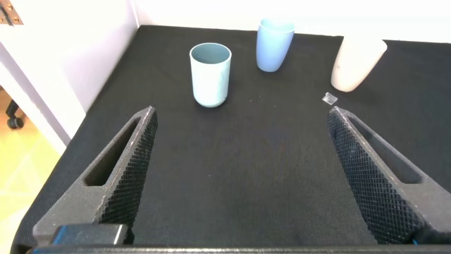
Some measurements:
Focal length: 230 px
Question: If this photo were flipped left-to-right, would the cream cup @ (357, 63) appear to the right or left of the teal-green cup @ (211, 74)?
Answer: Left.

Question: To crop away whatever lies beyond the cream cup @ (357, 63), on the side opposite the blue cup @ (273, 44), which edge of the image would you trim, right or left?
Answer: Right.

